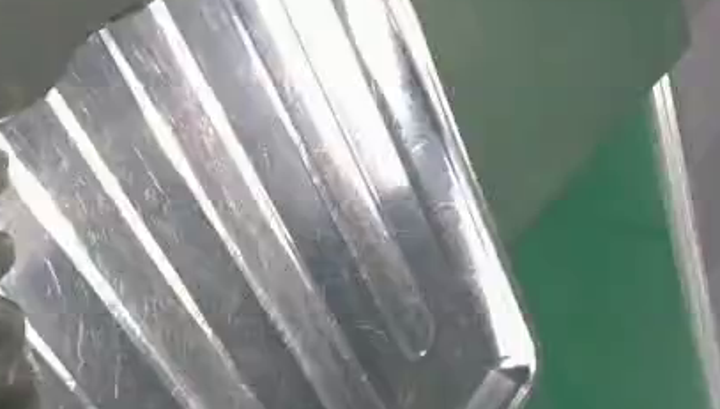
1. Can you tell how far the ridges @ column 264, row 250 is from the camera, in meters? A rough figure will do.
Approximately 0.28 meters
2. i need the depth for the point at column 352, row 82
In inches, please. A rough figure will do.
Approximately 12 inches
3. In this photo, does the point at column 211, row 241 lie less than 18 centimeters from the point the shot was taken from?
Nope
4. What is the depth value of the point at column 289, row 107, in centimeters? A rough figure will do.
Approximately 28 centimeters
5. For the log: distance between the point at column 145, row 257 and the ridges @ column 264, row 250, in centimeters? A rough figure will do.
Approximately 4 centimeters
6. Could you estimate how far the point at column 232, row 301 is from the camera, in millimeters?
Approximately 271 millimeters
